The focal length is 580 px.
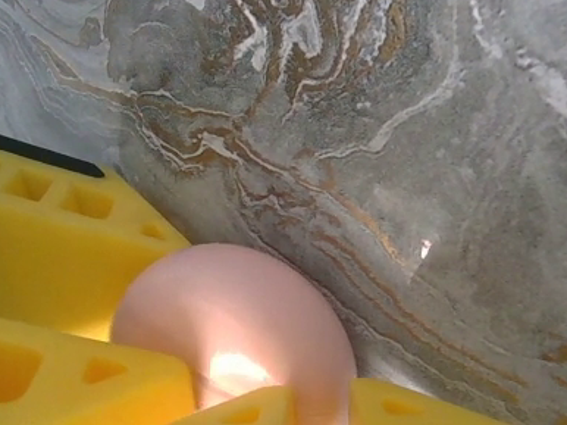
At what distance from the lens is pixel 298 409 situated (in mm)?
94

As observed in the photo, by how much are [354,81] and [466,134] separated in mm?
20

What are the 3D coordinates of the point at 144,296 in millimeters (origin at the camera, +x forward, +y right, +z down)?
(105, -25, 15)

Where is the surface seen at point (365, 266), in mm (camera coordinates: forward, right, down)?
(100, 14, 9)

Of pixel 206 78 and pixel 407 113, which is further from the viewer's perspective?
pixel 206 78

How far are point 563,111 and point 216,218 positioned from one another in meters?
0.07

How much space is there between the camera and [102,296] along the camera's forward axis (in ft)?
0.41

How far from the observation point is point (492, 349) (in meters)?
0.09

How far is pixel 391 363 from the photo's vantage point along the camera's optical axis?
103mm

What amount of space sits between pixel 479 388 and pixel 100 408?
5.8 cm

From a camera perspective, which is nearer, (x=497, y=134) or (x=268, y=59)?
(x=497, y=134)

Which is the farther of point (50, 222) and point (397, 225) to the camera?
point (50, 222)

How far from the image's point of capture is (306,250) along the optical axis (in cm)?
10.9

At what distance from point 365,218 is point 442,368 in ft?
0.09

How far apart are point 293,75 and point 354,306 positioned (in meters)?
0.04

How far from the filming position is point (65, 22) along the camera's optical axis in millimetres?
140

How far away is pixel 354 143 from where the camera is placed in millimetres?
94

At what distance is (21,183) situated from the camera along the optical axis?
12.4 cm

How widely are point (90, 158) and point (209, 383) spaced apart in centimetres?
7.7

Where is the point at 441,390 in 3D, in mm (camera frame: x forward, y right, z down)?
(97, 27, 30)

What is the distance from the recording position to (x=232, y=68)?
0.11 meters
